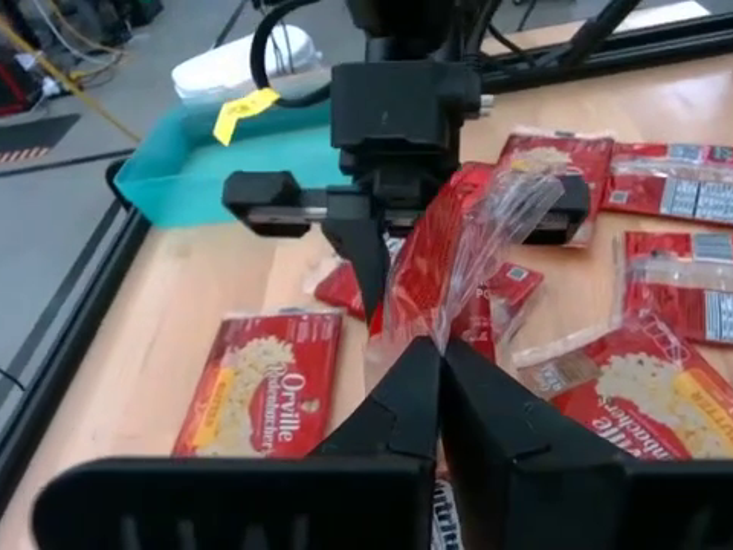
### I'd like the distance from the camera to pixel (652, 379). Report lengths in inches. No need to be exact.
11 inches

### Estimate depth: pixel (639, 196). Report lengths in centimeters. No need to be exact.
41 centimeters

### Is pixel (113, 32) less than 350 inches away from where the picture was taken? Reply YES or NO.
YES

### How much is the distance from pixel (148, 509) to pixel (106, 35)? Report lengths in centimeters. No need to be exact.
466 centimeters

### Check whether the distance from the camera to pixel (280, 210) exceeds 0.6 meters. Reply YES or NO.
NO

